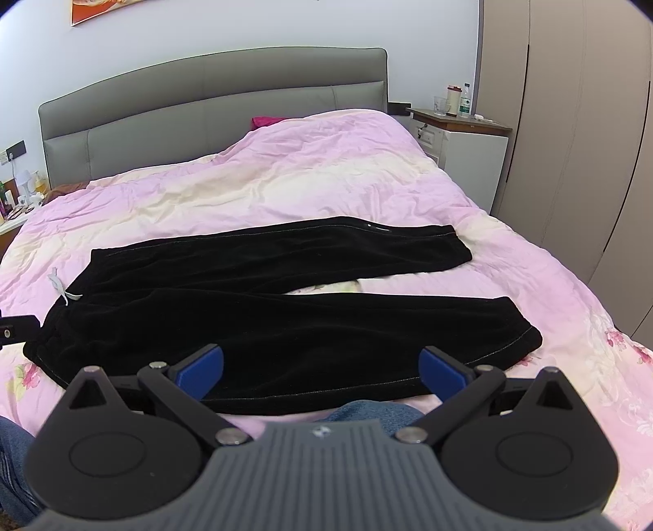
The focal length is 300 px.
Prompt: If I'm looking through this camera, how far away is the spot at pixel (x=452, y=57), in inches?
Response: 61.8 inches.

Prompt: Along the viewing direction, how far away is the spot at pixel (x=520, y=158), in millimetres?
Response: 1617 millimetres.

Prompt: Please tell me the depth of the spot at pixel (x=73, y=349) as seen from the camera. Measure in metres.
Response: 0.387 metres.

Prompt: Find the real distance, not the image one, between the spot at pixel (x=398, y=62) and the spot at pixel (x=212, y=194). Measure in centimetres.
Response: 147.4 centimetres.

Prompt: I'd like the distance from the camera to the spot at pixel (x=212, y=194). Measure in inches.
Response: 33.8 inches.

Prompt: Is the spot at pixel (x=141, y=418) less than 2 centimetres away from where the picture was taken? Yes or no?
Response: No.

